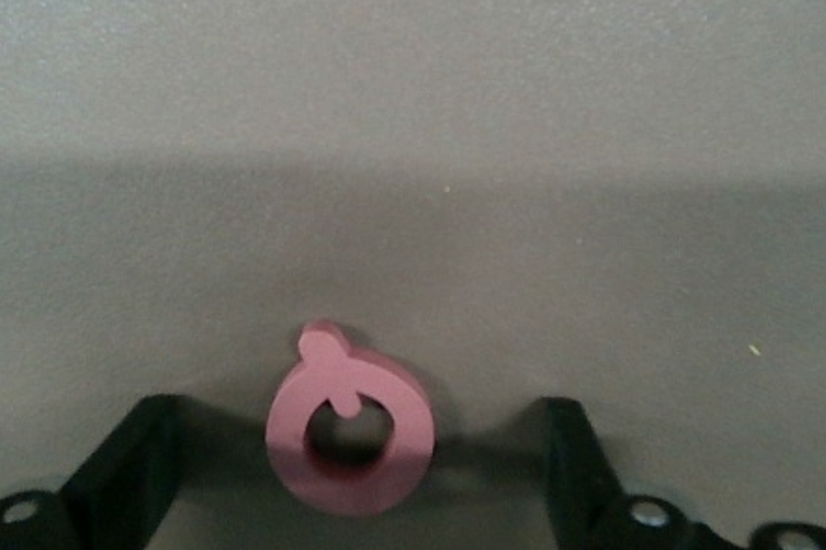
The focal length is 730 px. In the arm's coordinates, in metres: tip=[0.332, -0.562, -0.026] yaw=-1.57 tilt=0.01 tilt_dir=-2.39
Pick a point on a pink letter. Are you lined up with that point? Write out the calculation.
Pink letter: at (353, 429)
Where the gripper would land: (363, 442)
Offset right in the image ≈ -0.001 m
Offset up in the image ≈ 0.011 m
Image right, in the arm's axes = (cos(yaw), sin(yaw)) = (cos(-1.57), sin(-1.57)) = (0.001, -1.000)
Image up, in the arm's axes = (-sin(yaw), cos(yaw)) = (1.000, 0.001)
Move = offset right · image right + offset up · image up = -0.001 · (0.001, -1.000) + 0.011 · (1.000, 0.001) = (0.011, 0.001) m
Goal = tip + move = (0.332, -0.562) + (0.011, 0.001) = (0.343, -0.561) m
Length of the move = √(0.011² + 0.001²) = 0.011 m
Lined up (within 0.02 m)? 0.011 < 0.02, so yes
